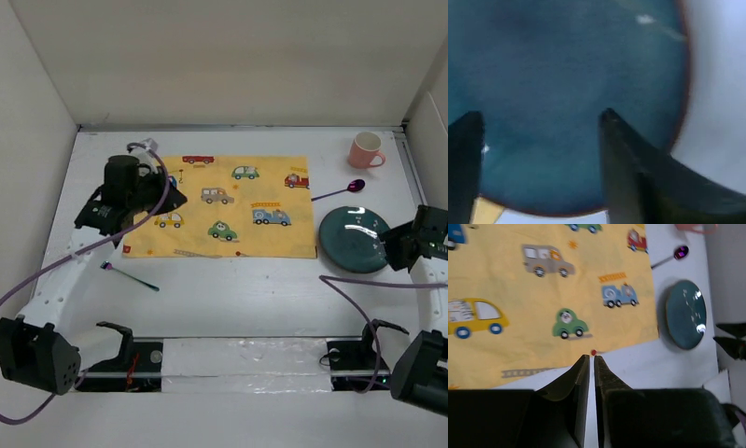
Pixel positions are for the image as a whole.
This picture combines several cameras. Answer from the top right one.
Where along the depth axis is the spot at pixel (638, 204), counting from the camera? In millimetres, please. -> It's 80 millimetres away.
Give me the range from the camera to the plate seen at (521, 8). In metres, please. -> Estimated at 0.227 metres.
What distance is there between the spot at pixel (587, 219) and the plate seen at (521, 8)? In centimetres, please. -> It comes to 14.5 centimetres.
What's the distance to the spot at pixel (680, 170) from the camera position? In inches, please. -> Its depth is about 3.7 inches.
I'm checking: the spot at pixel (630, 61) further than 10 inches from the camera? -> no
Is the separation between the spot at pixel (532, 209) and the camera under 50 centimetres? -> yes
